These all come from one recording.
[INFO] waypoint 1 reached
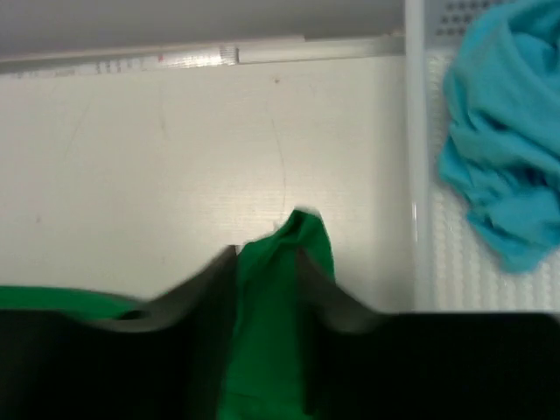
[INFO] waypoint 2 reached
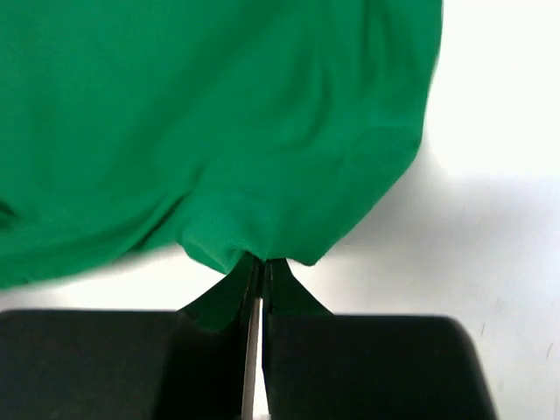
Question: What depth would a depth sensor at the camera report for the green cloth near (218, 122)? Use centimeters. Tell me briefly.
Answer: Looks like 31.5 cm.

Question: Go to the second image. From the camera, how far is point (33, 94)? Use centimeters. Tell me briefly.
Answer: Approximately 35.9 cm.

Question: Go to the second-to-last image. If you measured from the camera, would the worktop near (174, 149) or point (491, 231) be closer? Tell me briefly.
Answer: Should be point (491, 231).

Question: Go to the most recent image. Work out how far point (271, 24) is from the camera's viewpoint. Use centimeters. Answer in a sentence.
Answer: Its depth is about 28.1 cm.

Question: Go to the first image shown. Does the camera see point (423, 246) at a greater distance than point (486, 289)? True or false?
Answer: False.

